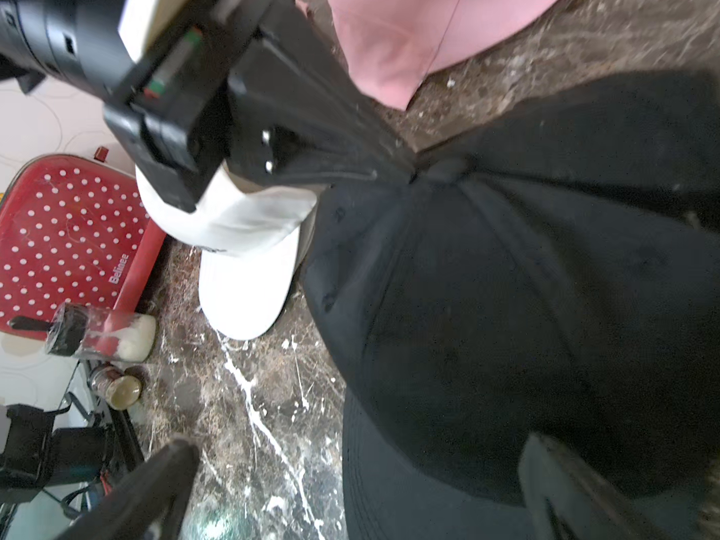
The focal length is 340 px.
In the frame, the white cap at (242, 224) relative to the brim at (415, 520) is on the left.
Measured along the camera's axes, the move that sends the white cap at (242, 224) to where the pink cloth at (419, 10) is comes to 13.4 centimetres to the right, 15.3 centimetres up and 0.4 centimetres forward.
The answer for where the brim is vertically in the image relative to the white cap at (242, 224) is down.
